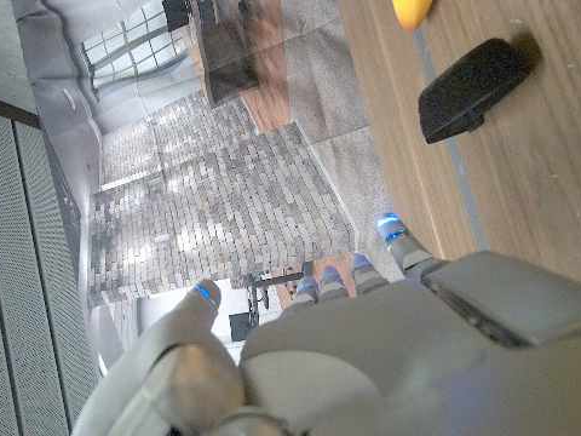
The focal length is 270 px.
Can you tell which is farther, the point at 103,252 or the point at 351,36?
the point at 103,252

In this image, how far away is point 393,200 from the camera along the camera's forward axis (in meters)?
0.50

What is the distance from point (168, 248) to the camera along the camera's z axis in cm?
63.7

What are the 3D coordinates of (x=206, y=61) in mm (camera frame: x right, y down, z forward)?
(-200, -335, 624)

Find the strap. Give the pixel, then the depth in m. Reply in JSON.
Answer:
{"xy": [475, 87], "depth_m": 0.160}

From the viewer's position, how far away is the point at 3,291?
1021 millimetres

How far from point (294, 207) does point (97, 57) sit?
0.64 m

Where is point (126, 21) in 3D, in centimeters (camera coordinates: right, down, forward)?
(-41.9, -45.8, 65.8)

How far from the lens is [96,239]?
0.67 metres

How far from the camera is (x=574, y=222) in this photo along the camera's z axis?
0.16 m

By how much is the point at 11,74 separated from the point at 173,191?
1.24 meters

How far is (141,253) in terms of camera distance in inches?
25.50

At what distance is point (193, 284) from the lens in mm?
628

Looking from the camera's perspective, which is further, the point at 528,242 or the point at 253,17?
the point at 253,17

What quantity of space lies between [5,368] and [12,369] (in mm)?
31

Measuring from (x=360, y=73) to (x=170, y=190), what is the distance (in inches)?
18.61

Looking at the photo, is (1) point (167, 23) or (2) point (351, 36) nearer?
(2) point (351, 36)

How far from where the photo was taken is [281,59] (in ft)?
1.96
